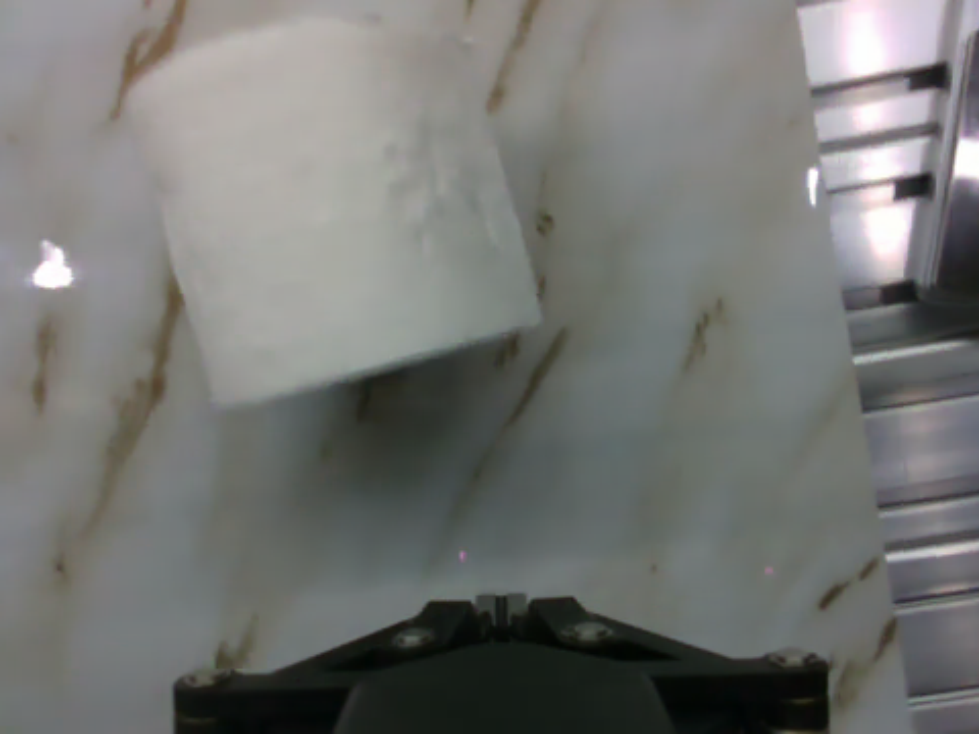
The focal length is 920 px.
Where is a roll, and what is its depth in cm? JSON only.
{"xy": [315, 135], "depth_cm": 26.9}
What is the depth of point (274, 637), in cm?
38.3
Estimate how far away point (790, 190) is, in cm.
35.7
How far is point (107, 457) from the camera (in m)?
0.383
